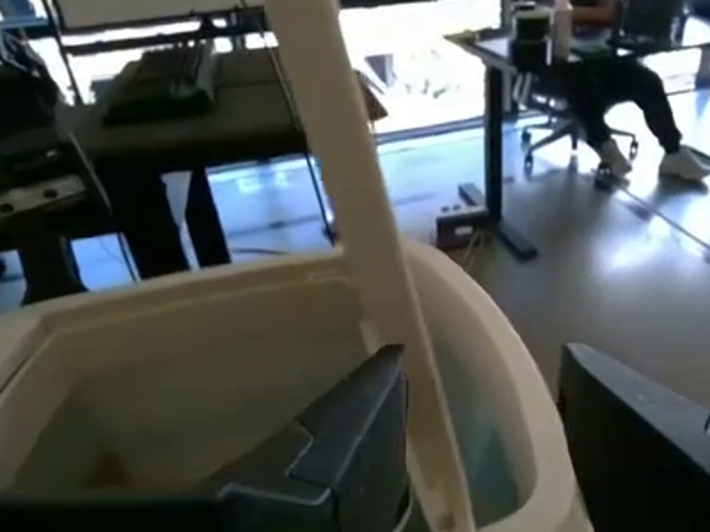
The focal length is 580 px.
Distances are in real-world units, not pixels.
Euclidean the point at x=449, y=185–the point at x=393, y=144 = 0.69 meters.
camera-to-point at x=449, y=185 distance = 2.81 meters.
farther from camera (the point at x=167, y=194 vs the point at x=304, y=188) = The point at x=304, y=188.
